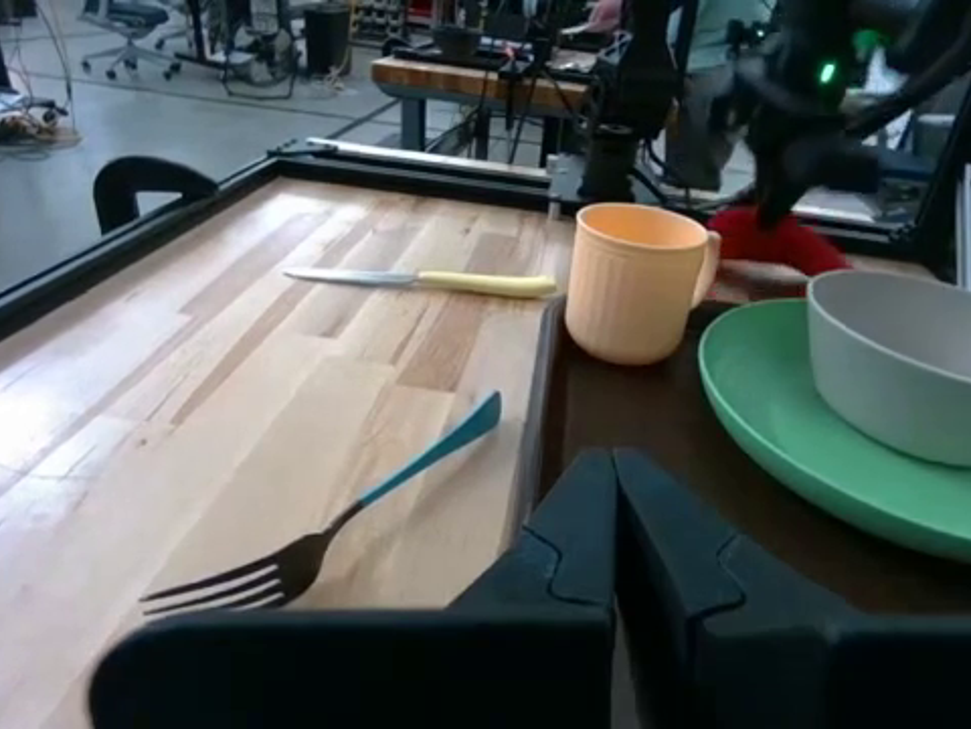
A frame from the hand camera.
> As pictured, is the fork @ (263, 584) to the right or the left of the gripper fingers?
left
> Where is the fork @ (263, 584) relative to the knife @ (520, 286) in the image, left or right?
left
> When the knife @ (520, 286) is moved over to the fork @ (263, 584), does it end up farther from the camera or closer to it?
closer
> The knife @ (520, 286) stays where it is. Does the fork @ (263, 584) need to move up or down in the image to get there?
up
